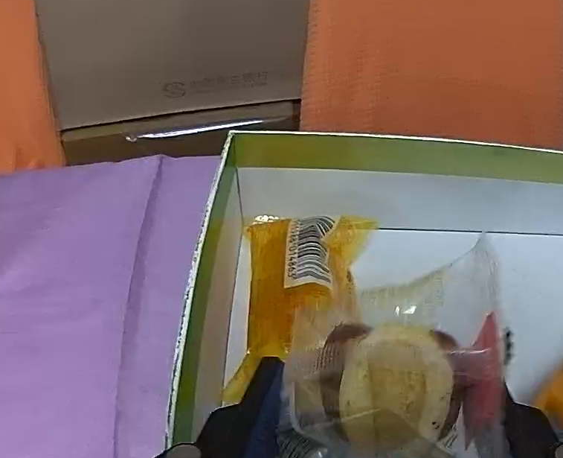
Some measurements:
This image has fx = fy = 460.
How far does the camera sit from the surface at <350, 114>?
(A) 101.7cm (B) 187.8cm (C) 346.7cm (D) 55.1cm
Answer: D
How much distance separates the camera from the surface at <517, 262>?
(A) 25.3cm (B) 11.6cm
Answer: A
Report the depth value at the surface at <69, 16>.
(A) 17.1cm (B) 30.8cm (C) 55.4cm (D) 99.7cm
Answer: C
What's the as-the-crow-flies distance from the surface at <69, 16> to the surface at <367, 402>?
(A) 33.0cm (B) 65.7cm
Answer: B
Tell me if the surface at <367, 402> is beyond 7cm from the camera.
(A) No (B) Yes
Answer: B
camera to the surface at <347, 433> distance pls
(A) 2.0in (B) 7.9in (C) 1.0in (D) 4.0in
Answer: D
